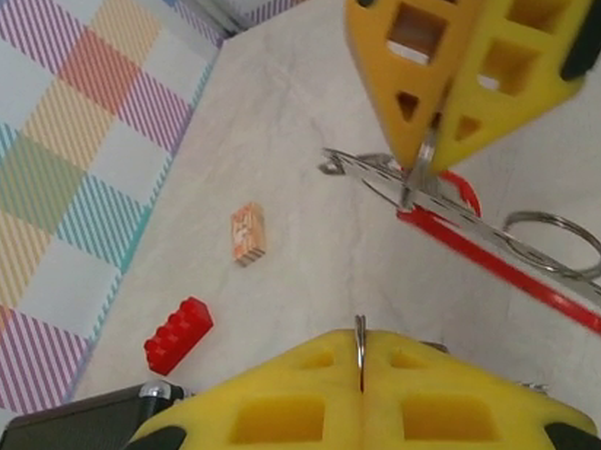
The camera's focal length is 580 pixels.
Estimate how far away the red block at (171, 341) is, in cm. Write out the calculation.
Real span ≈ 6.8 cm
Edges: (149, 366), (205, 306)
Span in pixels = √((205 − 149)² + (366 − 306)²) = 82 px
Distance from the camera = focal length × real span / span in pixels = 580 × 6.8 / 82 = 48.1 cm
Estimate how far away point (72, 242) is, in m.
0.662
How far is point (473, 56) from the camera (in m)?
0.112
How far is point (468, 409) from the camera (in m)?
0.071
